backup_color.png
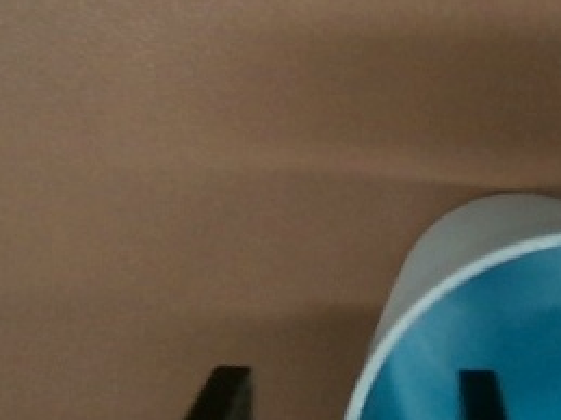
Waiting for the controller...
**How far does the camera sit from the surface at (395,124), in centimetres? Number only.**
19.8

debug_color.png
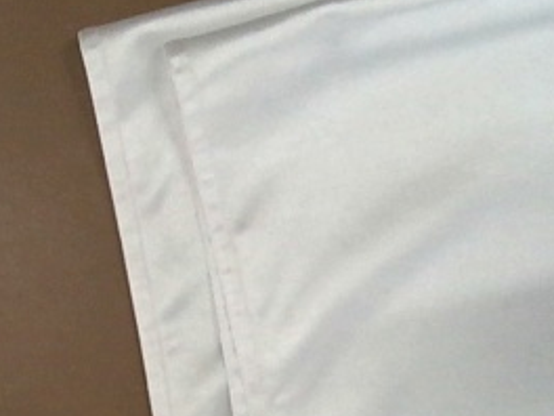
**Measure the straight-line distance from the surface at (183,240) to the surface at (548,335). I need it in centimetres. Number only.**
19.1

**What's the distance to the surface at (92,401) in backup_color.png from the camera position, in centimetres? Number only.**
22.0

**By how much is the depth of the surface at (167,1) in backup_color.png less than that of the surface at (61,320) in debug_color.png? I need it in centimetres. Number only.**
21.6

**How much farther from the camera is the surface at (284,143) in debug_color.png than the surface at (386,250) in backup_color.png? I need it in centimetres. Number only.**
21.7

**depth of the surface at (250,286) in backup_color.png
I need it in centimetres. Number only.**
21.0

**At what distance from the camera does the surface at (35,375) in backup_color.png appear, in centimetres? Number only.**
22.0

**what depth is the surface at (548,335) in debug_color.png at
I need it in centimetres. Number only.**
42.7

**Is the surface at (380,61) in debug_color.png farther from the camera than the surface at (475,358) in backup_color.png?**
Yes.

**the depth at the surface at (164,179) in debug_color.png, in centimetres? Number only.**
41.8

